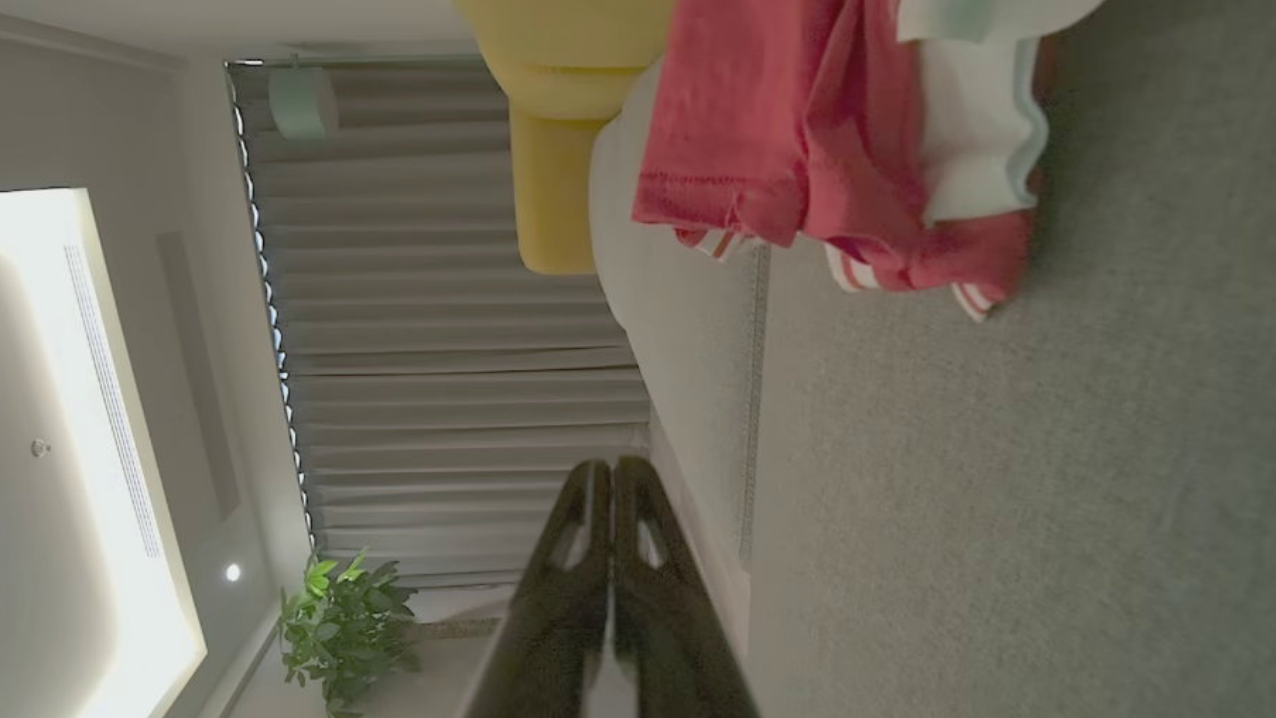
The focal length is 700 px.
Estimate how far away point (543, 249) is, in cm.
283.5
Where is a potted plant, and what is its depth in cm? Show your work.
Location: (344, 614)
Edge pixels: (287, 681), (402, 585)
Apparent size = √((402 − 287)² + (681 − 585)²) = 150 px
True size ≈ 77.2 cm
Distance from the camera = focal length × true size ÷ apparent size = 700 × 77.2 ÷ 150 = 360.3 cm
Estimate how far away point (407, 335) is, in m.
3.75
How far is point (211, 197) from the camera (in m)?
3.41
